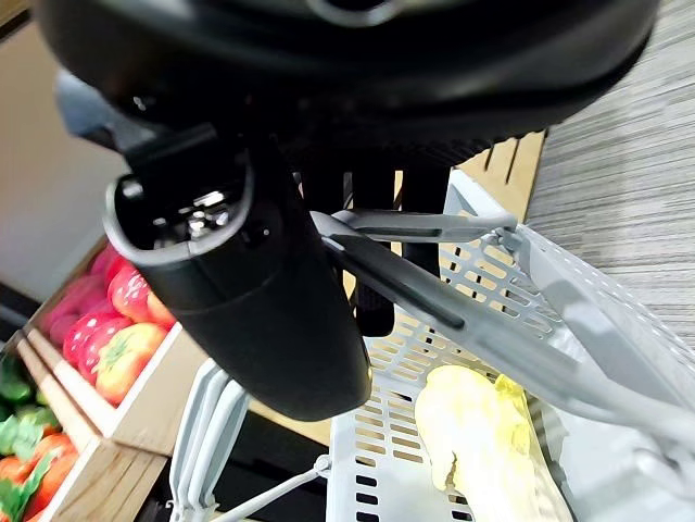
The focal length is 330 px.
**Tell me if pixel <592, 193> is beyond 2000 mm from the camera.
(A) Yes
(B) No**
B

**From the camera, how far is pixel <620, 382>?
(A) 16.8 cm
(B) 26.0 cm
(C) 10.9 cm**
C

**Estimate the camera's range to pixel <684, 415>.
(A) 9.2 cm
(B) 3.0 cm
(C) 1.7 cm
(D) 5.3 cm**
A

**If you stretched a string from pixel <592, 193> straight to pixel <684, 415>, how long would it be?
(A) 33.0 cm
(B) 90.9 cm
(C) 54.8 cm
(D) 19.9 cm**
B

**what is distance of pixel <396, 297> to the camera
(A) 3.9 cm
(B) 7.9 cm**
B

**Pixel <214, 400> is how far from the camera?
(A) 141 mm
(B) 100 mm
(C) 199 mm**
A

